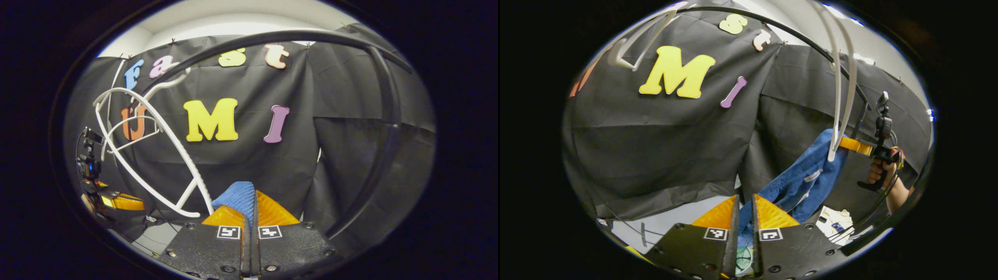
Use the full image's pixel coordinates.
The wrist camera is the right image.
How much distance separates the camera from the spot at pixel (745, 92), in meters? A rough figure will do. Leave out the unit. 0.85
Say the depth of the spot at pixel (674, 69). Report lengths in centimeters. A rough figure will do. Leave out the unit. 41
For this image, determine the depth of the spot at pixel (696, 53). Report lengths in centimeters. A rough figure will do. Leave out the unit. 43
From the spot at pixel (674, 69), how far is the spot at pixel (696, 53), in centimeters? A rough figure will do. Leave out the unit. 15
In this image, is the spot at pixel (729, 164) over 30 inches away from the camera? yes
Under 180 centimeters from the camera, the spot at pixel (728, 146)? yes
